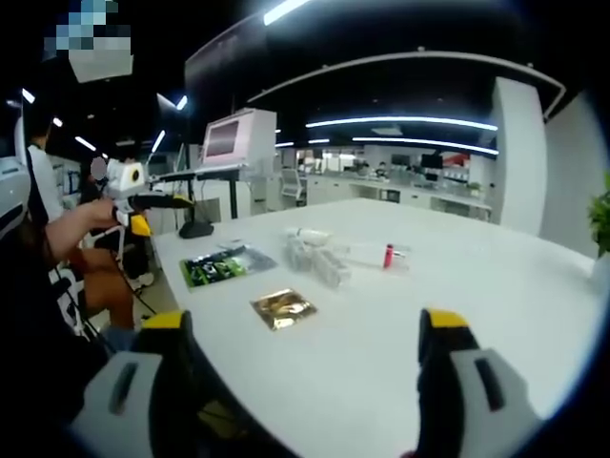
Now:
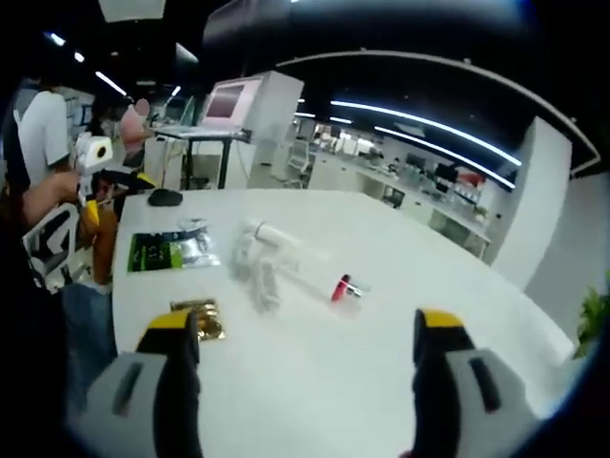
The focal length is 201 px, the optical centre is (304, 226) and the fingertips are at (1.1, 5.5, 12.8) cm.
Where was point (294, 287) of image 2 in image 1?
[351, 265]
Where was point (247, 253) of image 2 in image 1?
[303, 248]
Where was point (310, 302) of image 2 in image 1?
[368, 273]
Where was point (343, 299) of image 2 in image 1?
[392, 263]
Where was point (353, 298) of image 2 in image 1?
[400, 260]
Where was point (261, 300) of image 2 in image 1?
[334, 276]
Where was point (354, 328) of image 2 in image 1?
[410, 284]
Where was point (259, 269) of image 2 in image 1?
[320, 256]
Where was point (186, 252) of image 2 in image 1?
[241, 263]
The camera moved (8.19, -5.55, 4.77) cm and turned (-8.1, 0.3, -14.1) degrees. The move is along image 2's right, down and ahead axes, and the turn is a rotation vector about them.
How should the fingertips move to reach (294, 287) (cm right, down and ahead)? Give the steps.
In image 1: (351, 265)
Lens distortion: small
With the camera's turn undone = (351, 265) rotated by (8.1, -0.3, 14.1) degrees = (342, 246)
Shift in x = 342 - 294 = 48 px
Pixels from centre = 342 - 304 = 38 px
Depth = (focal length * move right - pixels from centre * move ahead) / shift = (201 * 8.19 - 38 * 4.77) / 48 = (1646.19 - 181.26) / 48 = 1464.93 / 48 = 30.5 cm
Right of the camera ≈ -1.5 cm
Down from the camera ≈ 9.7 cm
Offset = (right, down, depth) - fingertips = (-1.5, 9.7, 30.5) - (1.1, 5.5, 12.8) = (-2.6, 4.2, 17.7) cm
If I closed now, would that point be between the fingertips? no
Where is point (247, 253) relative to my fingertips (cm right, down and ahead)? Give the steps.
In image 1: (303, 248)
Lens distortion: small
With the camera's turn undone = (303, 248) rotated by (8.1, -0.3, 14.1) degrees = (300, 219)
Shift in x = 300 - 247 = 53 px
Pixels from centre = 300 - 304 = -4 px
Depth = (focal length * move right - pixels from centre * move ahead) / shift = (201 * 8.19 - (-4) * 4.77) / 53 = (1646.19 - (-19.08)) / 53 = 1665.27 / 53 = 31.4 cm
Right of the camera ≈ -9.2 cm
Down from the camera ≈ 4.4 cm
Offset = (right, down, depth) - fingertips = (-9.2, 4.4, 31.4) - (1.1, 5.5, 12.8) = (-10.3, -1.1, 18.6) cm
If I closed now, would that point be between the fingertips? no
